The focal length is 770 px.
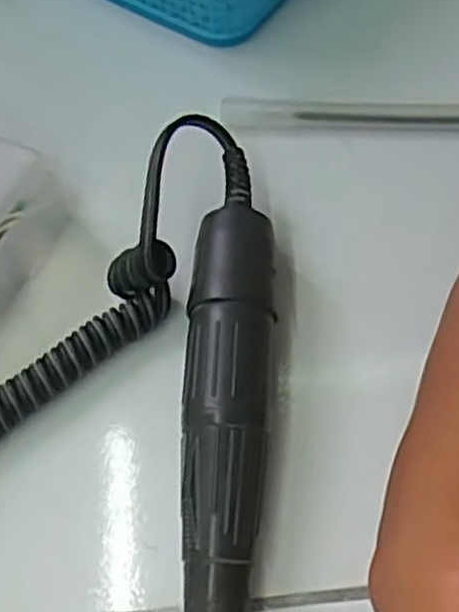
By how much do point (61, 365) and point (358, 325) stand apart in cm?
10.0

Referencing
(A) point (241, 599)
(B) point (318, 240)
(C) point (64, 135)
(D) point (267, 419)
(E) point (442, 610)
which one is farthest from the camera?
(C) point (64, 135)

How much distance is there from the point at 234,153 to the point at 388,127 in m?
0.07

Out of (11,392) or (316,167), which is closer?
(11,392)

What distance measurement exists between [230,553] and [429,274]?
121 mm

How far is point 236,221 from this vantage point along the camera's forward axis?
25.2 cm

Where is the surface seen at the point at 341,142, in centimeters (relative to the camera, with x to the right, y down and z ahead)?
(4.3, -6.3, 29.3)

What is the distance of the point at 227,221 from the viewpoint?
0.25 m

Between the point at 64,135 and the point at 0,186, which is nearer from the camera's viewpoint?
the point at 0,186

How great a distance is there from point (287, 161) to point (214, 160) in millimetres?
33

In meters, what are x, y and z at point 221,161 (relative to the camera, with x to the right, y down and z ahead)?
(-0.003, -0.051, 0.270)

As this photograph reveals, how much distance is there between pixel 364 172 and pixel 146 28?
0.12 m

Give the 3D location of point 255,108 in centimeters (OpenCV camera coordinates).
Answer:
(1.0, -7.7, 29.9)

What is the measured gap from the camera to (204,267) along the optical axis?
0.25 metres

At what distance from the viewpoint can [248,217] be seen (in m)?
0.25

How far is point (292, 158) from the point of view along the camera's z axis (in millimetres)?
292

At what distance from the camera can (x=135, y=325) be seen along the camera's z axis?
0.26 metres

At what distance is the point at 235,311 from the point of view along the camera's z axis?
0.23m

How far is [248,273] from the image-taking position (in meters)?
0.24

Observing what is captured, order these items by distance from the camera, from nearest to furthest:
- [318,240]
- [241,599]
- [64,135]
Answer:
[241,599] < [318,240] < [64,135]

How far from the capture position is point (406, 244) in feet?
0.91

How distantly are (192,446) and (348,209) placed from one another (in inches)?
4.40

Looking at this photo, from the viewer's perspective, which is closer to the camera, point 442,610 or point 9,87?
point 442,610
